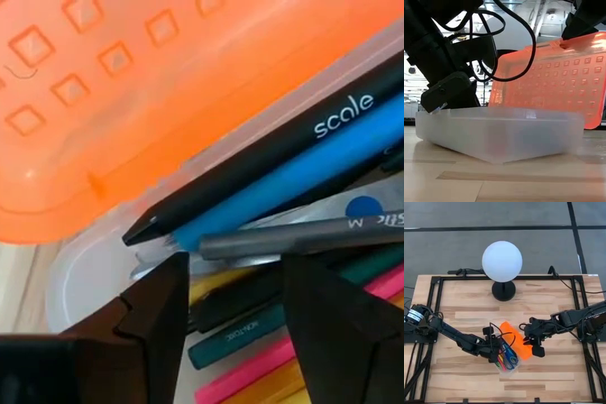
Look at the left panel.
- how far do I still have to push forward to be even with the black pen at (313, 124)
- 1.2 cm.
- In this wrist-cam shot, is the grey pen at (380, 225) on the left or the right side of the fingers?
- Right.
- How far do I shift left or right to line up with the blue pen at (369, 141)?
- 3.7 cm right.
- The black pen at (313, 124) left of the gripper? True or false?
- False.
